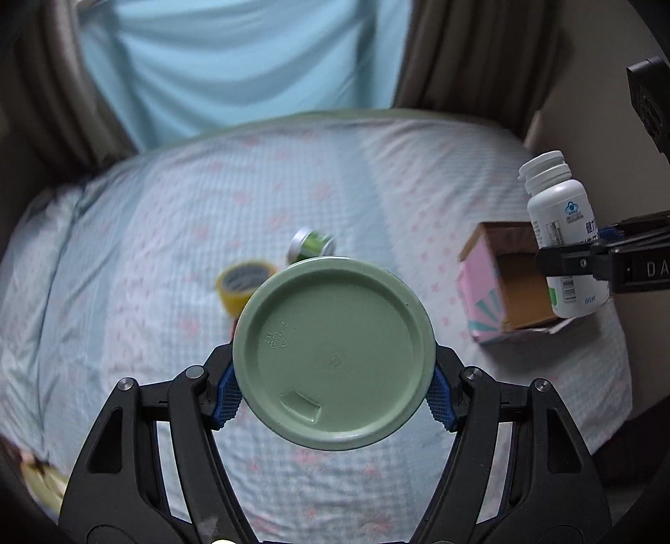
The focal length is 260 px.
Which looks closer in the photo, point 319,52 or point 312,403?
point 312,403

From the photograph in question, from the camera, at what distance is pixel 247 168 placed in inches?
22.33

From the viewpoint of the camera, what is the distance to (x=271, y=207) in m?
0.501

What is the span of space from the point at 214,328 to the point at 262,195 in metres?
0.289

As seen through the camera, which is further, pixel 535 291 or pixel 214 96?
pixel 214 96

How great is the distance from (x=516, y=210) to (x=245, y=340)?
632mm

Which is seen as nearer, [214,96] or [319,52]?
[319,52]

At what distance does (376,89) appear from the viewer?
0.849 metres

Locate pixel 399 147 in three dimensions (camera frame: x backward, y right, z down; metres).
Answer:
(-0.602, 0.166, -0.277)

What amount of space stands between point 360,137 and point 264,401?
0.659 meters

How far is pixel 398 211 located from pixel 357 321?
17.33 inches

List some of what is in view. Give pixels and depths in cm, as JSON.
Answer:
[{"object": "pale green jar", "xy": [332, 356], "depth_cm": 8.1}, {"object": "open cardboard box", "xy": [510, 285], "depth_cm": 39.6}]

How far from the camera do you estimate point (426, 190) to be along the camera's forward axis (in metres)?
0.522

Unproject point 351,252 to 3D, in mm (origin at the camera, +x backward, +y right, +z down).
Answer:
(-446, 29, -8)

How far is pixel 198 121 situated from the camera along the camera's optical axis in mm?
837

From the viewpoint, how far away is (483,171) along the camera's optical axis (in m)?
0.562

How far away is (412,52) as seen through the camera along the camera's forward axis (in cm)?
58.5

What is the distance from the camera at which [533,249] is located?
41.9 centimetres
